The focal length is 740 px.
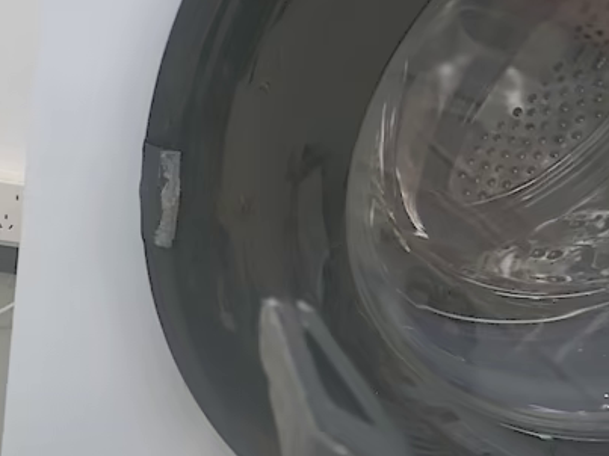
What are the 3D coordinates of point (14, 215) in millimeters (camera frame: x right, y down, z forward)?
(-413, -22, 1017)

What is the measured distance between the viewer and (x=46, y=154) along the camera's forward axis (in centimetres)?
34.6

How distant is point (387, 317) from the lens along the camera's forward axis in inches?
16.92

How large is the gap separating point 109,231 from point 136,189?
0.029m

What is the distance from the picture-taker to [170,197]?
32.9cm

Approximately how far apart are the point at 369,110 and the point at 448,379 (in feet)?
0.583

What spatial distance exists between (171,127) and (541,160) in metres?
0.220

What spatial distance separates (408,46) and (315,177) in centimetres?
6.9

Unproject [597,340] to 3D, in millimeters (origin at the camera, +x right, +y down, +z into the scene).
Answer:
(171, 68, 486)

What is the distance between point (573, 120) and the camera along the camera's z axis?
1.423 ft

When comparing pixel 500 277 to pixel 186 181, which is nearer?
pixel 186 181

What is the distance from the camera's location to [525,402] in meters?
0.462

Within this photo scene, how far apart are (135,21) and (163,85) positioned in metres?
0.037

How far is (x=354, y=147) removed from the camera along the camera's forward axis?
14.14 inches

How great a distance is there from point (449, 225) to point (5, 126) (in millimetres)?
724

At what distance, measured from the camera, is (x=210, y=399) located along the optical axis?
39.0 centimetres

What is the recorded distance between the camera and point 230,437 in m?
0.402

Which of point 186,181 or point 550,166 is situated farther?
point 550,166

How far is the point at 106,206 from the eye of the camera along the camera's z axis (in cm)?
36.4

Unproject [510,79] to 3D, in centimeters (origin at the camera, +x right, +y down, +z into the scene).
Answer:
(10.0, -7.5, 41.0)
